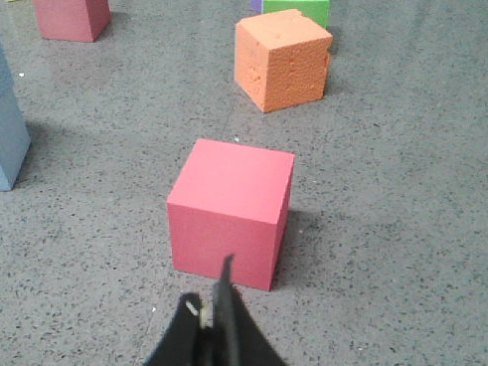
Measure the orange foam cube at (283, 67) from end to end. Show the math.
Real size: about 8.5 cm
Edge pixels: (283, 11), (283, 107)
Size in the image = 107 - 11 = 96 px
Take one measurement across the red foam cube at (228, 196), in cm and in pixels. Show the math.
Real size: about 8.2 cm
Edge pixels: (213, 276), (239, 144)
Size in the image = sqrt((239 - 213)^2 + (276 - 144)^2) = 135 px
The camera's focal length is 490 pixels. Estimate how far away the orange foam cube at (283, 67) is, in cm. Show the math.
Distance from the camera = focal length * real size / size in the image = 490 * 8.5 / 96 = 43.4 cm
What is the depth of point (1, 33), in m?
0.558
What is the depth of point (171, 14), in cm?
58.5
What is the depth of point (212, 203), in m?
0.265
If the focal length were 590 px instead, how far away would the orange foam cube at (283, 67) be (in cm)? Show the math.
Distance from the camera = focal length * real size / size in the image = 590 * 8.5 / 96 = 52.2 cm
